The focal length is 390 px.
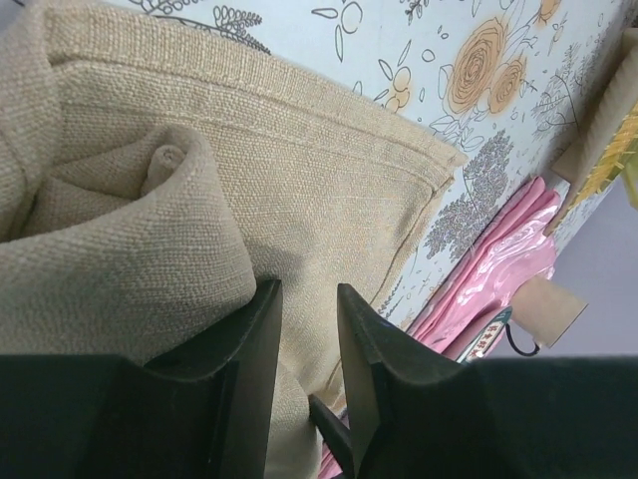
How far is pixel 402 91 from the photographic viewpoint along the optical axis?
143mm

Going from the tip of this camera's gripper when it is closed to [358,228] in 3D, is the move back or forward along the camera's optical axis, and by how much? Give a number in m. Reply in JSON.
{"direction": "forward", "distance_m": 0.020}

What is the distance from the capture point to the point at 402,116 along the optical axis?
15.1 centimetres

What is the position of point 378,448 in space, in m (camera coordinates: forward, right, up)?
(0.066, 0.011, -0.035)

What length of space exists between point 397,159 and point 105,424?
0.484 ft

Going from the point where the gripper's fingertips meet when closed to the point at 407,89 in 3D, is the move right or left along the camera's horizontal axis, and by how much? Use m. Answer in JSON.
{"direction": "right", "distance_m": 0.037}

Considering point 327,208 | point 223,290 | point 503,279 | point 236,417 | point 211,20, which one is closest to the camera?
point 236,417

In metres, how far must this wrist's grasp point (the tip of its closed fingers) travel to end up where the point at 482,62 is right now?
0.12

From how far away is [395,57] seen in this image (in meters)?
0.13

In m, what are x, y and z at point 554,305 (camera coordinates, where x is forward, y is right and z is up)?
(0.574, 0.361, -0.093)

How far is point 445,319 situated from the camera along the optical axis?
328mm

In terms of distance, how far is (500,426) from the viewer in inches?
1.20

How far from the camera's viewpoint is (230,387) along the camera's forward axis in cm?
6.1

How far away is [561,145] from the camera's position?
1.073 ft

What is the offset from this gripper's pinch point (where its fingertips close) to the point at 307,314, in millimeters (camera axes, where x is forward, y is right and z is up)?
(29, 0, -14)

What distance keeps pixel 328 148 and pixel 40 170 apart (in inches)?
3.21

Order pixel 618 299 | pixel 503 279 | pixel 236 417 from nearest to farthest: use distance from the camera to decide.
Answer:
pixel 236 417 < pixel 503 279 < pixel 618 299

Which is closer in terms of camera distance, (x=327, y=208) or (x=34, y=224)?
(x=34, y=224)

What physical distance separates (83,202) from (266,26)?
5.9 cm

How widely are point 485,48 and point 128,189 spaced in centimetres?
15.5

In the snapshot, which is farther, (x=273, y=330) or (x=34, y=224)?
(x=273, y=330)

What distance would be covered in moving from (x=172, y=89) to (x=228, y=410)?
0.07m

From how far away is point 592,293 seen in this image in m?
0.74

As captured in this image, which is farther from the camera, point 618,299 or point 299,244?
point 618,299

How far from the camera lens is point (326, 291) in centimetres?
18.1

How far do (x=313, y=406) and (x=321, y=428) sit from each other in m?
0.01

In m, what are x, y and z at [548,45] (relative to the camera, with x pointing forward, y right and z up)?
(0.203, 0.125, 0.104)
